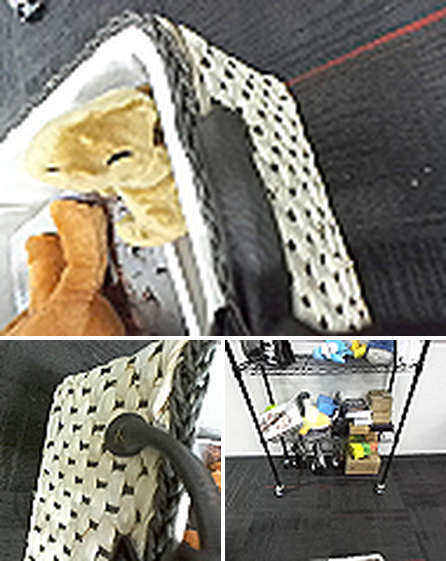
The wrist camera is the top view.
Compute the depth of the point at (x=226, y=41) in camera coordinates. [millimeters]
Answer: ~545 mm
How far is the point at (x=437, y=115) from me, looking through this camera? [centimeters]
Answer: ~38.2 cm
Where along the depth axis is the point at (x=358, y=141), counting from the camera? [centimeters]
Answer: ~43.0 cm
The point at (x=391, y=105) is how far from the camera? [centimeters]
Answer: ~40.8 cm
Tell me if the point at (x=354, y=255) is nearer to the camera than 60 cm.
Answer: Yes
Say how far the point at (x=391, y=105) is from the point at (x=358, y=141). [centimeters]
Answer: ~5.7 cm
